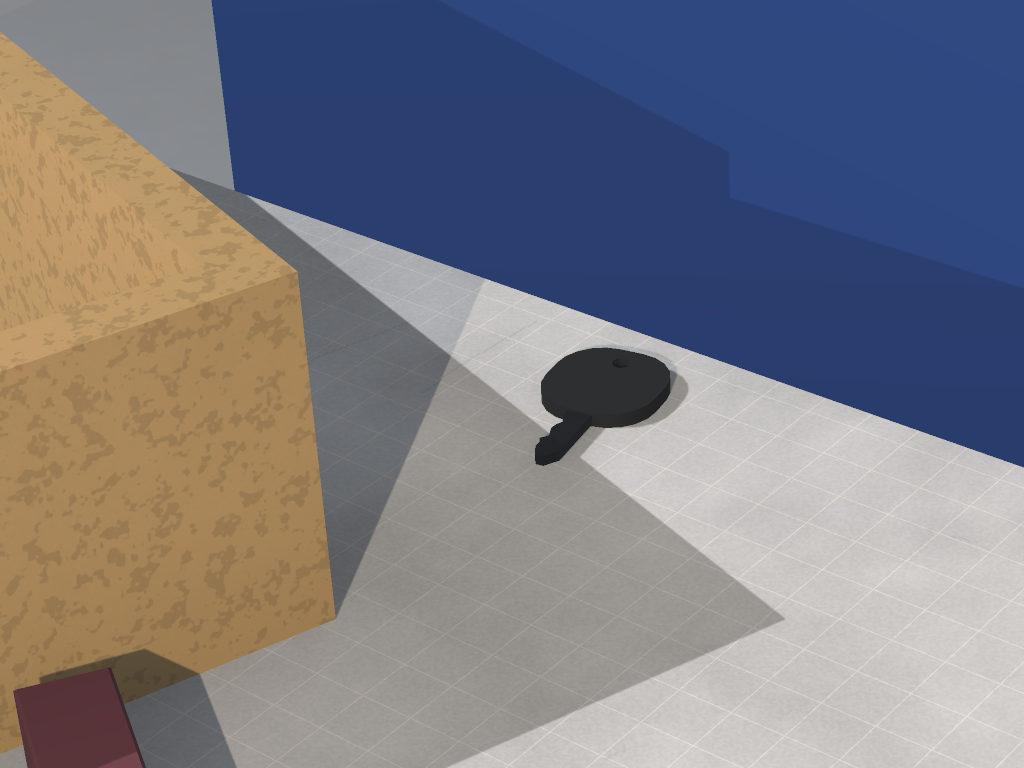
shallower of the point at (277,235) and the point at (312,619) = The point at (312,619)
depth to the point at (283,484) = 50.3cm
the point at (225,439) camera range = 49.2cm
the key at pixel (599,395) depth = 58.1cm
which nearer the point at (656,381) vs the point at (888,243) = The point at (656,381)
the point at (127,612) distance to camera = 49.6cm
